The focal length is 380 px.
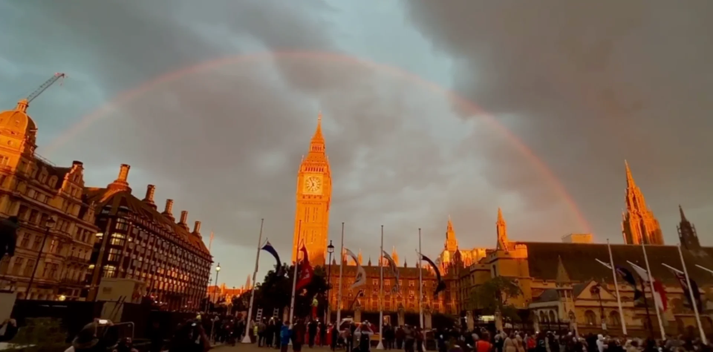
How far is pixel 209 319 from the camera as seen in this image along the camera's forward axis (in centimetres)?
3027

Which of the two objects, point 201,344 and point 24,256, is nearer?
point 201,344

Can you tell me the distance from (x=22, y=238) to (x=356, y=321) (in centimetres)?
5443

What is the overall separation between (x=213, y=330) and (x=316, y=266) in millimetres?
47767

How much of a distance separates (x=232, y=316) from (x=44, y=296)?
95.2ft

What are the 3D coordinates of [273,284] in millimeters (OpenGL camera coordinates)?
(-11147, -14629, -51156)

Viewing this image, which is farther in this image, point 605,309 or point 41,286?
point 605,309

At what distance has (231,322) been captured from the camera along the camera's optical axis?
3127 cm

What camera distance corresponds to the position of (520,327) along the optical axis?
6450 centimetres

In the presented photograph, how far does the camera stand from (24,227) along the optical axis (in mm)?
51125

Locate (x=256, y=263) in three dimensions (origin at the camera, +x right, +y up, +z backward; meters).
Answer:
(-9.28, -8.15, -35.28)

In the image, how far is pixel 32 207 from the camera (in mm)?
52906

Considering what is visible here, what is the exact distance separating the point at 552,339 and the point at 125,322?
95.5ft

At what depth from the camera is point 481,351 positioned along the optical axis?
12469 millimetres

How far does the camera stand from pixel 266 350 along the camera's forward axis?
26.0m

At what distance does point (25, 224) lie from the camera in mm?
50938

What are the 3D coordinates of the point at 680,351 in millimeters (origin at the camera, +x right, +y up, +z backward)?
(15759, -8515, -18422)

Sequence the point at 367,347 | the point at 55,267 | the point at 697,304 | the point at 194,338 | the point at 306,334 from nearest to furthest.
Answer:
the point at 194,338, the point at 367,347, the point at 306,334, the point at 697,304, the point at 55,267

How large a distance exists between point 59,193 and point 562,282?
8670 centimetres

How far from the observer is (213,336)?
1270 inches

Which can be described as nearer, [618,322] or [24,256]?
[24,256]

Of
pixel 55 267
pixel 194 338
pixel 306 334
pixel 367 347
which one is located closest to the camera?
pixel 194 338

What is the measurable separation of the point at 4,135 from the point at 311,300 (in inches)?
1886
